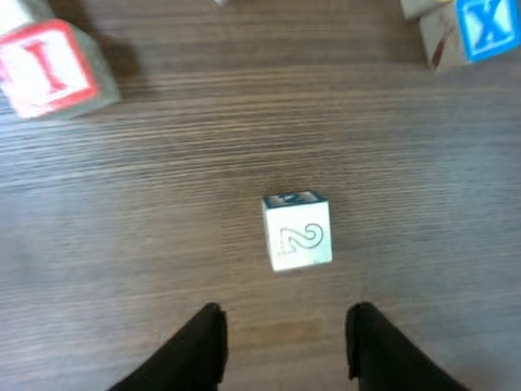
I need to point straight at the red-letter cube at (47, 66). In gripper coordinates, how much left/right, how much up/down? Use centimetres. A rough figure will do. left by 9, then up by 6
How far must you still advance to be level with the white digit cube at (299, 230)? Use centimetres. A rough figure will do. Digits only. 7
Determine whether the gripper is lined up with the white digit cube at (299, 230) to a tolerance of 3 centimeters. yes
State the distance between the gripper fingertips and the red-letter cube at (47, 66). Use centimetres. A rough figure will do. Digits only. 13
